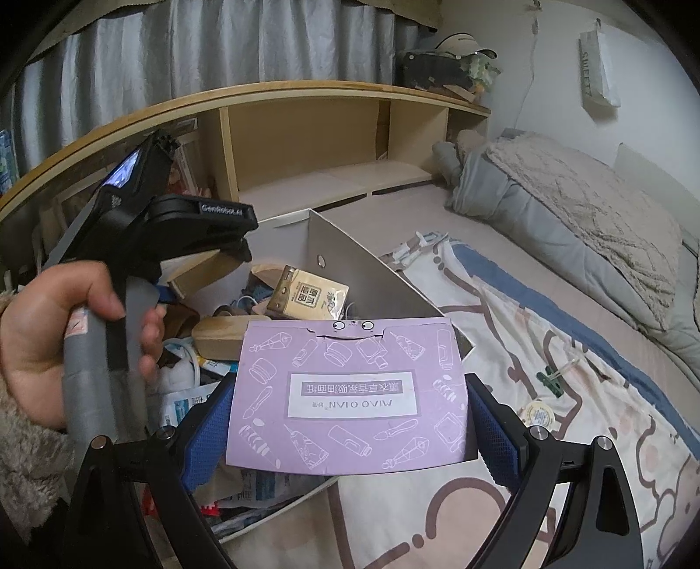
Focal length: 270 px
- Please report the distance between the lens and the surface at <467, 196>. In centimeters, please. Roughly is fine. Answer in a sentence.
- The surface at <467, 196> is at a depth of 61 centimetres.
- Please report the distance between the lens and the surface at <220, 425>. In centimeters, please. Roughly is fine. Answer in a sentence.
- The surface at <220, 425> is at a depth of 8 centimetres.
- Please report the distance between the lens and the surface at <540, 234>. In centimeters, please. Roughly is fine. Answer in a sentence.
- The surface at <540, 234> is at a depth of 52 centimetres.
- Please report the distance between the lens and the surface at <319, 247>. In centimeters, please. Roughly is fine. Answer in a sentence.
- The surface at <319, 247> is at a depth of 35 centimetres.
- Please report the distance between the lens and the surface at <496, 486>. In centimeters, please. Roughly is fine. Answer in a sentence.
- The surface at <496, 486> is at a depth of 20 centimetres.
- Please report the distance between the lens and the surface at <290, 439>. In centimeters, please. Roughly is fine. Answer in a sentence.
- The surface at <290, 439> is at a depth of 9 centimetres.
- Distance from camera to the surface at <229, 440>: does it exceed 20 centimetres? Yes or no?
- No.
- Length of the straight line joining the surface at <319, 247> and the surface at <496, 486>, in centimeters? Roughly is fine. Answer in a sentence.
- The estimated distance from the surface at <496, 486> to the surface at <319, 247> is 36 centimetres.
